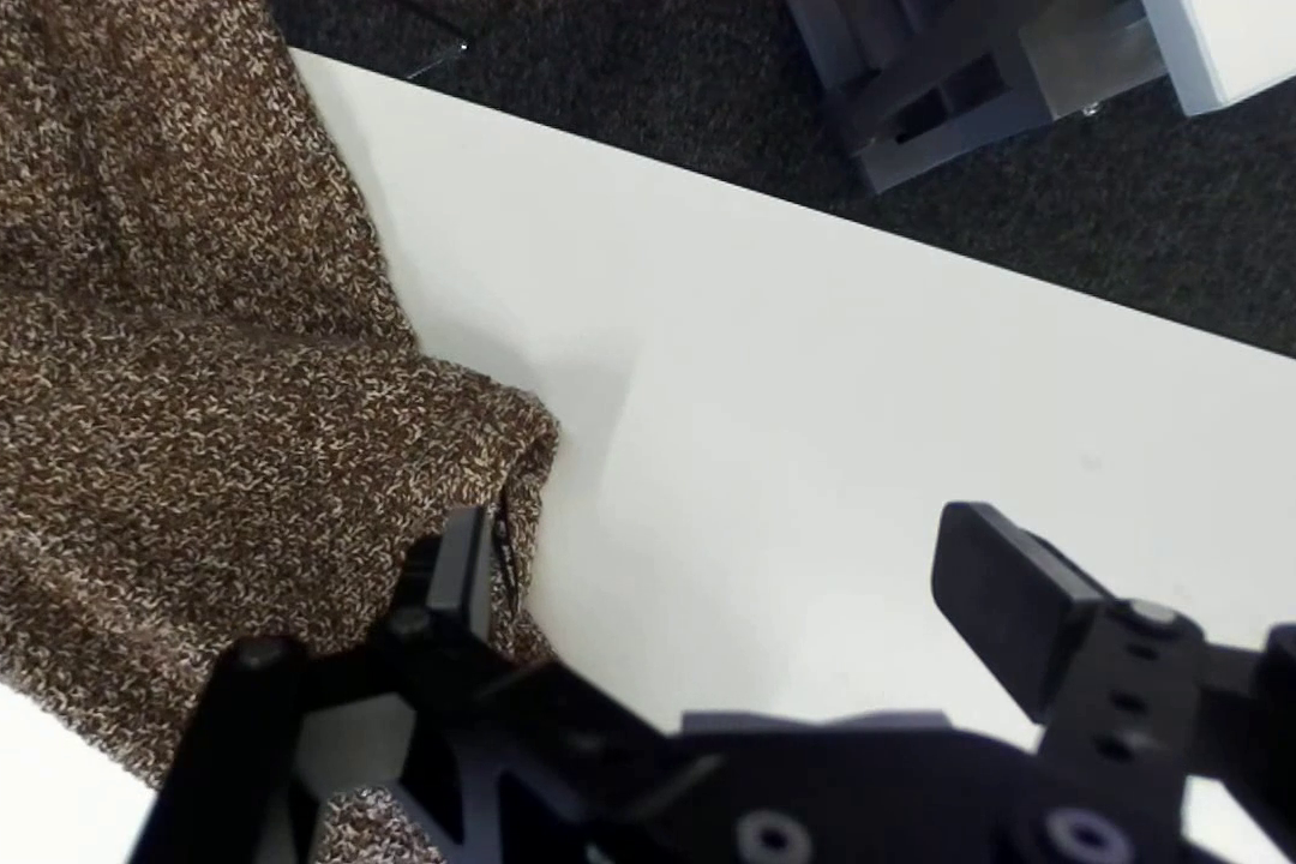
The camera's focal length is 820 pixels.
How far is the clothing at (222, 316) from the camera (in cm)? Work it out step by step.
Real size ≈ 28.8 cm
Edge pixels: (67, 722), (306, 97)
Apparent size = √((306 − 67)² + (722 − 97)²) = 669 px
Distance = focal length × real size / apparent size = 820 × 28.8 / 669 = 35.3 cm
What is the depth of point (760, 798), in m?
0.076
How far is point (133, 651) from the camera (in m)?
0.350
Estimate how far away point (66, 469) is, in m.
0.342
